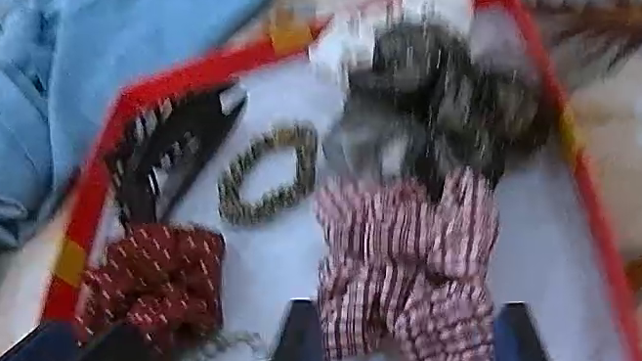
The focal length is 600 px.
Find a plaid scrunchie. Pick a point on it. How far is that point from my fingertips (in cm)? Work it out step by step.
Where the fingertips would meet: at (410, 328), depth ~ 12.9 cm
Plaid scrunchie: at (402, 271), depth ~ 21.3 cm
Forward = object depth - fingertip depth = 21.3 - 12.9 = 8.4 cm
Right of the fingertips ~ -0.2 cm
Down from the fingertips ~ 0.2 cm
Total distance = sqrt(forward**2 + right**2 + down**2) = sqrt(8.4**2 + (-0.2)**2 + 0.2**2) = 8.4 cm
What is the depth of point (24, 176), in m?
0.344
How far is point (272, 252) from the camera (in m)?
0.273
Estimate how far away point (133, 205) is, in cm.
28.7
